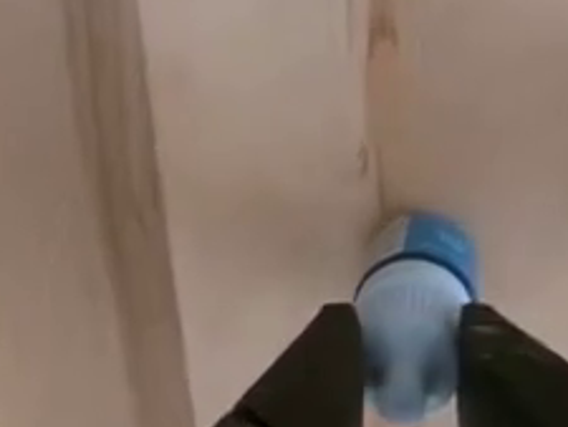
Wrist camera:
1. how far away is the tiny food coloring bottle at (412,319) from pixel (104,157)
approx 6.7 cm
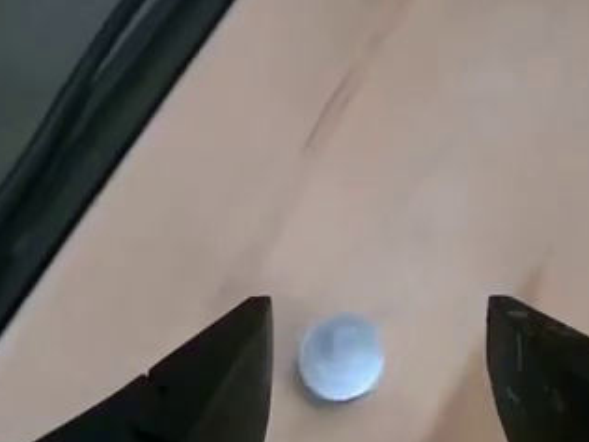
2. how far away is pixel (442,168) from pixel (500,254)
approx 3.0 cm
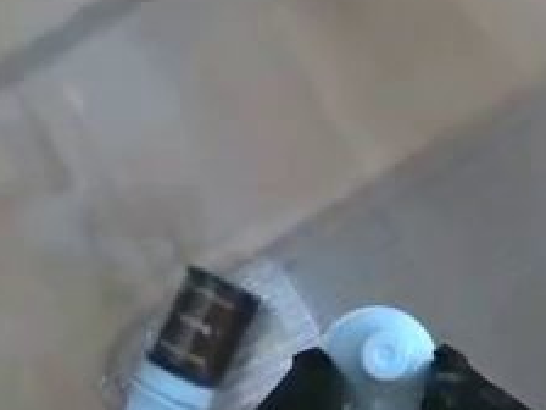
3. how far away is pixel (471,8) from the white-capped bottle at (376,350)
approx 12.8 cm
